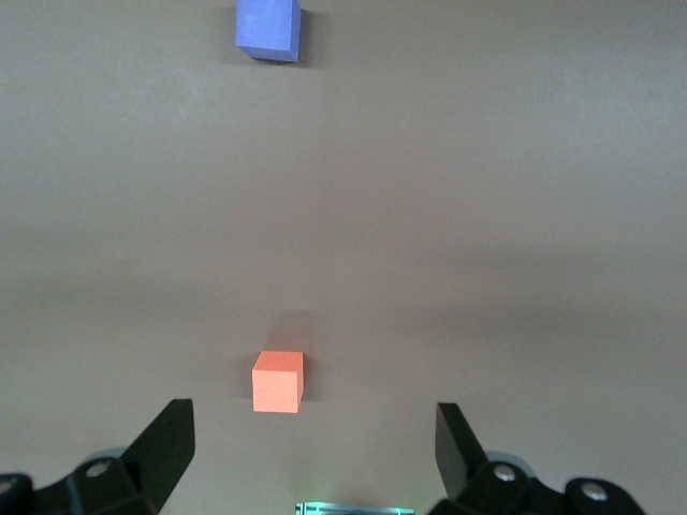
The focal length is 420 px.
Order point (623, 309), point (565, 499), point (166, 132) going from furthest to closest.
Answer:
point (623, 309) > point (166, 132) > point (565, 499)

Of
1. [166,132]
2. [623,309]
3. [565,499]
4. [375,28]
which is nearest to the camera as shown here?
[565,499]

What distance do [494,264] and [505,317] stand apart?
8.0 centimetres

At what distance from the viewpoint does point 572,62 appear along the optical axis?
0.50 m

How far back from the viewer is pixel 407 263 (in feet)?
1.86

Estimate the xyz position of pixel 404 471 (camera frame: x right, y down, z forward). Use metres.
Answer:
(0.092, 0.338, 0.657)

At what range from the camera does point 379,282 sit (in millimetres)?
575

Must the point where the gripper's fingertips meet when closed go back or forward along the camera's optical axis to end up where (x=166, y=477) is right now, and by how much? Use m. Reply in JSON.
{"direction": "back", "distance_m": 0.035}

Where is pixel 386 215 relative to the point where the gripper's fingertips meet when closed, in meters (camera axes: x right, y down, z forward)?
(0.065, -0.118, 0.387)

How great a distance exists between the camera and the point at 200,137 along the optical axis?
0.53 m

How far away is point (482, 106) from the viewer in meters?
0.51

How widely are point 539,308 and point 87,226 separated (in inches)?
25.02

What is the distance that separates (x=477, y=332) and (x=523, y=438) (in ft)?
0.65

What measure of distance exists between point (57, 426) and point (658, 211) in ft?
3.06

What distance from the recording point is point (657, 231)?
0.55 metres

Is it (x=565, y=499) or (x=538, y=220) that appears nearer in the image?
(x=565, y=499)

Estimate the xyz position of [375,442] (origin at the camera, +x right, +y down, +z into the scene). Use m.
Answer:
(0.045, 0.286, 0.644)

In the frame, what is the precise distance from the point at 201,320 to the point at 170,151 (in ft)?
0.78

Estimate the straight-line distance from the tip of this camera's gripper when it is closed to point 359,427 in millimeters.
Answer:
515

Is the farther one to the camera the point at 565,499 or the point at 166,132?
the point at 166,132

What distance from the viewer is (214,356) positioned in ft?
2.01

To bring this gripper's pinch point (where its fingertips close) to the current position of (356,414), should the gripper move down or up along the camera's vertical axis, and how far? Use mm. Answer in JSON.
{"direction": "down", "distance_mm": 178}

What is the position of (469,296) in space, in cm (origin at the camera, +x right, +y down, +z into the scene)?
(17.2, 5.2, 57.8)

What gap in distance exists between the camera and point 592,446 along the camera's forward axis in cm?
63.6

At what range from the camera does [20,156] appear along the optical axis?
0.54 meters

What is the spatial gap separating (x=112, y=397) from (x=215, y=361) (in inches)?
7.06
